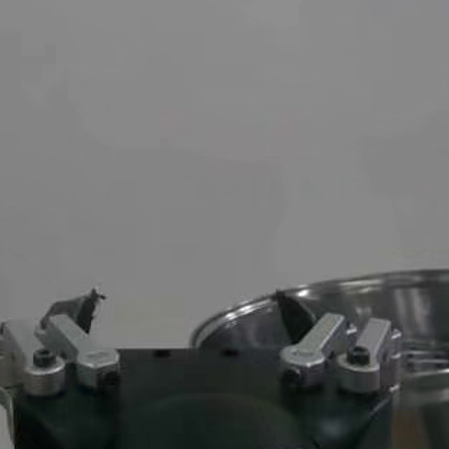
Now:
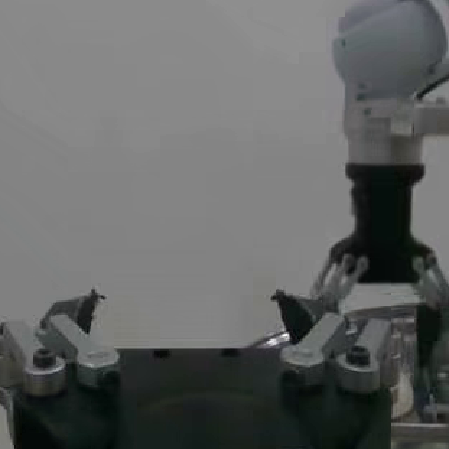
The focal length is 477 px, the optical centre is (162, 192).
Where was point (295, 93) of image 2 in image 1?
[254, 71]
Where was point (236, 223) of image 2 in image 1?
[197, 201]
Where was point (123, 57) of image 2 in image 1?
[82, 33]
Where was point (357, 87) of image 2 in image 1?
moved
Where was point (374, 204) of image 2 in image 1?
moved
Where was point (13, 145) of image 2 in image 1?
out of view
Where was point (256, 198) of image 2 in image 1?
[216, 176]
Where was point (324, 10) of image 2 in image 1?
out of view
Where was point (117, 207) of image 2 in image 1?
[78, 186]
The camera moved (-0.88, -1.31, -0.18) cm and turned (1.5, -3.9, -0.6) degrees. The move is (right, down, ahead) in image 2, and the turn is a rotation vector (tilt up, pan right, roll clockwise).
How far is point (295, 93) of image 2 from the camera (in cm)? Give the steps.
Match in image 1: (254, 71)
Lens distortion: small
Without the rotation = (254, 71) rotated by (-1.5, 3.9, 0.6) degrees = (289, 84)
Shift in y = 84 - 93 = -9 px, too small to triangulate
Depth: about 68.1 cm
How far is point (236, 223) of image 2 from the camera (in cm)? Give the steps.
Match in image 1: (197, 201)
Lens distortion: small
Without the rotation = (197, 201) rotated by (-1.5, 3.9, 0.6) degrees = (230, 214)
Shift in y = 214 - 223 = -9 px, too small to triangulate
Depth: about 68.1 cm
